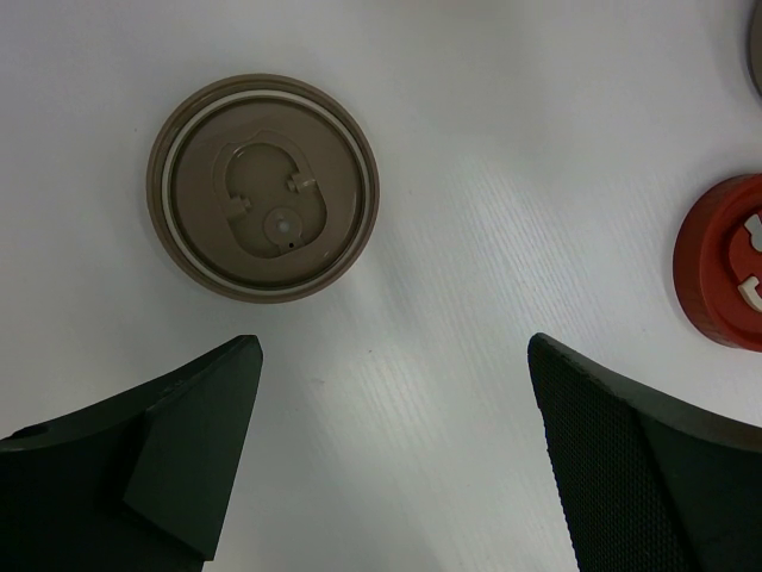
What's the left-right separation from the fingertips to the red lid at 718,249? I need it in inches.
Right: 8.0 inches
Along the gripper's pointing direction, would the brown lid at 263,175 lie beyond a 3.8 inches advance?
Yes
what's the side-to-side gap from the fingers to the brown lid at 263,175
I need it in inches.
Left: 2.7 inches
